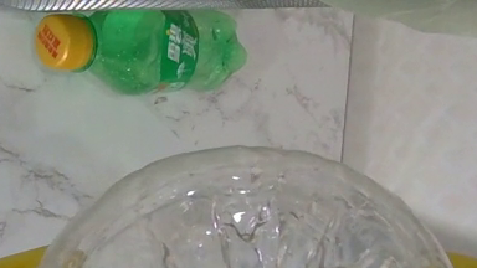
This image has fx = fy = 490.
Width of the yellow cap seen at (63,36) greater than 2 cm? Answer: yes
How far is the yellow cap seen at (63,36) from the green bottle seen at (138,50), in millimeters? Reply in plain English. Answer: The distance from the yellow cap seen at (63,36) to the green bottle seen at (138,50) is 47 mm.
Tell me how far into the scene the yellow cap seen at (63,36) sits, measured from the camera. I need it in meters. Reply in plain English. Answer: The yellow cap seen at (63,36) is at a depth of 0.254 m.
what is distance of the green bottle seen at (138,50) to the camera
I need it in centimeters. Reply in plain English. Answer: The depth of the green bottle seen at (138,50) is 28.8 cm.
